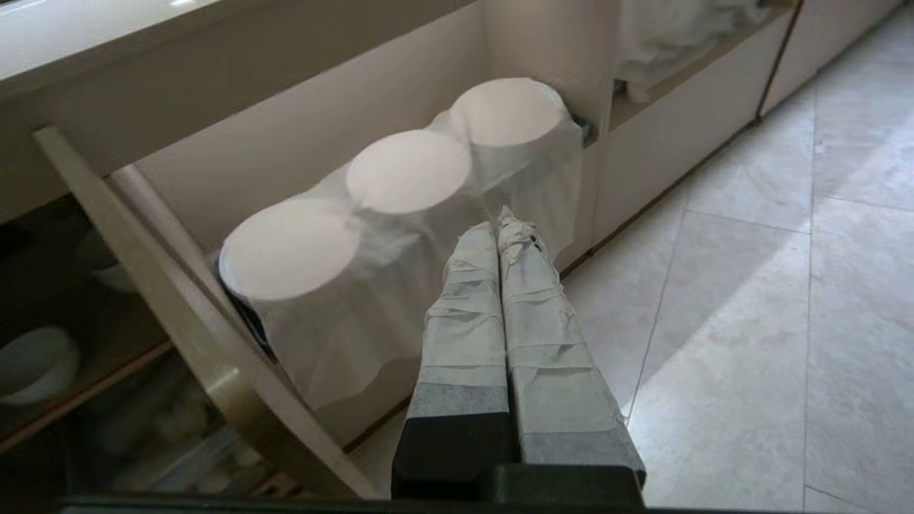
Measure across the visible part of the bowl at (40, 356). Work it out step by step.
Real size ≈ 11.7 cm
Edges: (40, 328), (40, 405)
Size in the image = 405 - 328 = 77 px
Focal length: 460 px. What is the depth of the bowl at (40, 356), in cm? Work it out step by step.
Depth = focal length × real size / size in the image = 460 × 11.7 / 77 = 69.9 cm
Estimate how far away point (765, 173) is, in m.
1.54
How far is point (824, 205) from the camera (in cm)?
141.0
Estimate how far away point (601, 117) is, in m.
1.03
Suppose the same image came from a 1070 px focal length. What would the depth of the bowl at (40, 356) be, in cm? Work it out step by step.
Depth = focal length × real size / size in the image = 1070 × 11.7 / 77 = 162.6 cm
